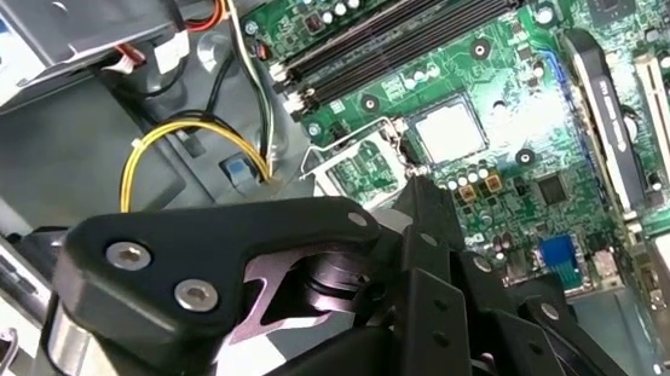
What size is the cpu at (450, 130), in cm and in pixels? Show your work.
Physical size: about 3.7 cm
Opposite edges: (421, 143), (476, 119)
Apparent size = sqrt((476 - 421)^2 + (143 - 119)^2) = 60 px
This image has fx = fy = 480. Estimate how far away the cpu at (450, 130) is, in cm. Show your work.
Depth = focal length * physical size / apparent size = 480 * 3.7 / 60 = 29.6 cm
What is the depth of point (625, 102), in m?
0.276
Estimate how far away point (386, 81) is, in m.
0.297
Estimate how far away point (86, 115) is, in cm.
30.4
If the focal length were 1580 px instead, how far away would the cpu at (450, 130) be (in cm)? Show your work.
Depth = focal length * physical size / apparent size = 1580 * 3.7 / 60 = 97.4 cm
